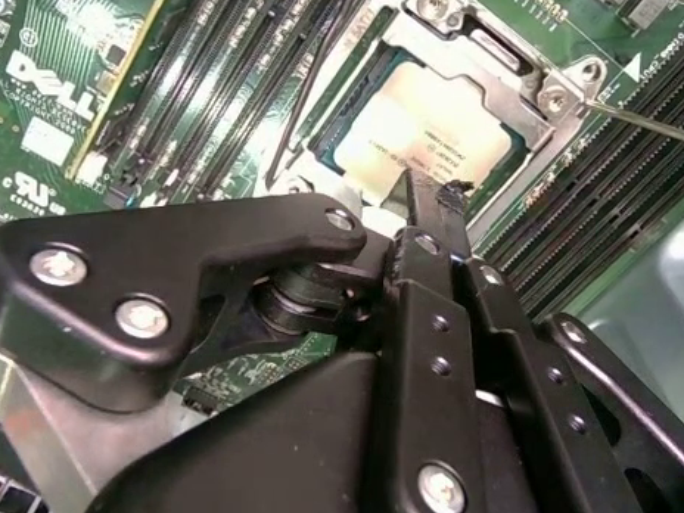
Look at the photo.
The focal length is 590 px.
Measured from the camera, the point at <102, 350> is 6.5 cm away.
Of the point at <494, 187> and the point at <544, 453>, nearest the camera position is the point at <544, 453>.
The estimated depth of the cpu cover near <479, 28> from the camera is 15.8 cm.
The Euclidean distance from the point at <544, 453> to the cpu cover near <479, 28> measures 12.1 cm.
